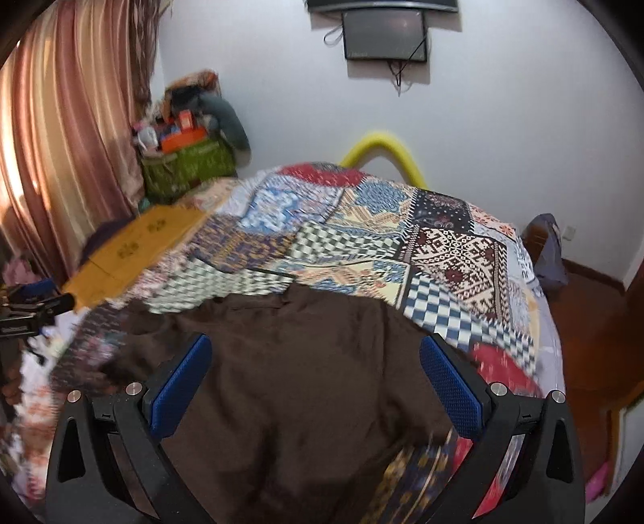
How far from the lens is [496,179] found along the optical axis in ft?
3.263

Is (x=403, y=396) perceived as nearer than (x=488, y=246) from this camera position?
Yes

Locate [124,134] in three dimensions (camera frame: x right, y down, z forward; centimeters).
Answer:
(-136.5, -95.9, 119.7)

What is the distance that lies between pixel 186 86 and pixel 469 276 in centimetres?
171.0

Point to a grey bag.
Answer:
(548, 250)

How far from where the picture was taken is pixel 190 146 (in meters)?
1.217

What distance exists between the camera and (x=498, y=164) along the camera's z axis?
0.943 meters

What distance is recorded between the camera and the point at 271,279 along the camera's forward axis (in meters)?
0.406

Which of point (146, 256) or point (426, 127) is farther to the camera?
point (426, 127)

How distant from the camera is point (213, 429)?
178mm

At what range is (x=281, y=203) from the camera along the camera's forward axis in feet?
1.893

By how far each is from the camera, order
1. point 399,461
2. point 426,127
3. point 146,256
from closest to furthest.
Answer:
point 399,461 < point 146,256 < point 426,127

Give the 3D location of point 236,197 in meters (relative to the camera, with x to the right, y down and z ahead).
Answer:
(-0.216, -0.193, 0.645)

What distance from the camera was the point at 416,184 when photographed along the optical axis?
1.206 m

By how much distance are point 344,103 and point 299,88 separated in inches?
11.02

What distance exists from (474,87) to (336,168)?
35.33 inches

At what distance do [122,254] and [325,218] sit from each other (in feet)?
2.052

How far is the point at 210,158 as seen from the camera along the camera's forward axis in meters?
1.375
